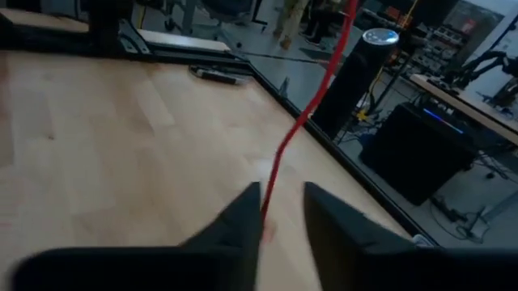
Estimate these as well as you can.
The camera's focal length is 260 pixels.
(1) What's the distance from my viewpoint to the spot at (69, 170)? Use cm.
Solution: around 32.4 centimetres
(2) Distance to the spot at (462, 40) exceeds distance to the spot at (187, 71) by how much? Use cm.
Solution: around 330.3 centimetres
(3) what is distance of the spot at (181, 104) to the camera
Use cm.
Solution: around 52.6 centimetres
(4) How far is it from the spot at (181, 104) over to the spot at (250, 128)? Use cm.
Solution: around 14.8 centimetres
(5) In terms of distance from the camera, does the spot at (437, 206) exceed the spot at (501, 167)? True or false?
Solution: false
